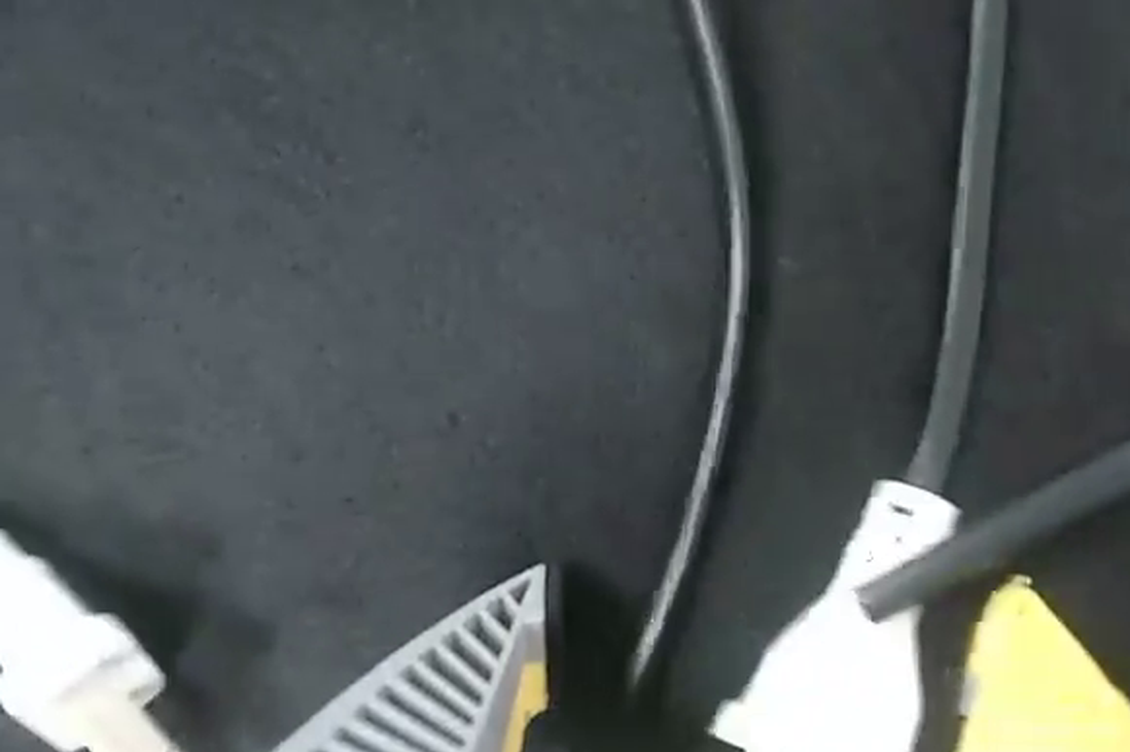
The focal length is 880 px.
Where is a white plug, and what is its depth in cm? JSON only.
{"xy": [827, 710], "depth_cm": 10.8}
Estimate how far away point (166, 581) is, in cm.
11.9
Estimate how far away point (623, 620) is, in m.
0.114
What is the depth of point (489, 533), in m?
0.115
